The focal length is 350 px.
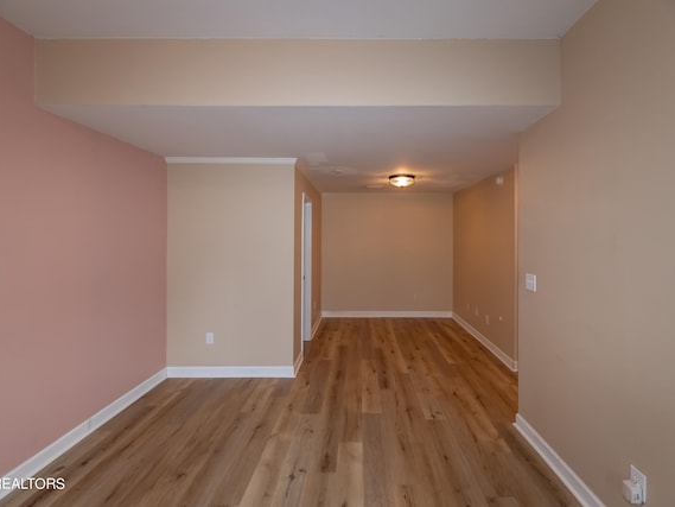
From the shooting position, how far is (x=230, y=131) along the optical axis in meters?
2.68

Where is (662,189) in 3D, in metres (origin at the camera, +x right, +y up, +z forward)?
(1.31, 0.26, 1.40)

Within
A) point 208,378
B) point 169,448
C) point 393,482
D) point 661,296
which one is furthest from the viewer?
point 208,378

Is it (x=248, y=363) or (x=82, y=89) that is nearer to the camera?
(x=82, y=89)

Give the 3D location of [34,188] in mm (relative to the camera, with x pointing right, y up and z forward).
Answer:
(-1882, 406, 2174)

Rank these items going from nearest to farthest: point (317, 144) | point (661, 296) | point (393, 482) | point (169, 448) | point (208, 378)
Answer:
point (661, 296) → point (393, 482) → point (169, 448) → point (317, 144) → point (208, 378)

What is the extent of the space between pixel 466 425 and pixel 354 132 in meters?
2.43

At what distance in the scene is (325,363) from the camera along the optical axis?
4.14 metres

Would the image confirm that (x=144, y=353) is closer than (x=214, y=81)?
No

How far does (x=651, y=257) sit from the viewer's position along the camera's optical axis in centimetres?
146

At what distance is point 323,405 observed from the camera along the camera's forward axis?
10.1 feet

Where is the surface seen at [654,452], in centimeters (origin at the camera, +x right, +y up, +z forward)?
(132, -83, 145)

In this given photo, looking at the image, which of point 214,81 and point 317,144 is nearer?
point 214,81

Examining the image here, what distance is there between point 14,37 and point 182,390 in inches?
117

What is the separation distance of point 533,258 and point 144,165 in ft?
11.3

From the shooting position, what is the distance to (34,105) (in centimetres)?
215

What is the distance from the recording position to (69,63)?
2148mm

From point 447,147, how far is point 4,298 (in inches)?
131

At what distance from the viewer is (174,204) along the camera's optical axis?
3.71 meters

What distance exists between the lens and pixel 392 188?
228 inches

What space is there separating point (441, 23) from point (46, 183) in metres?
2.62

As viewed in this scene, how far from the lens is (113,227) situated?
2899 millimetres

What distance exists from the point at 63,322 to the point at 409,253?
537cm
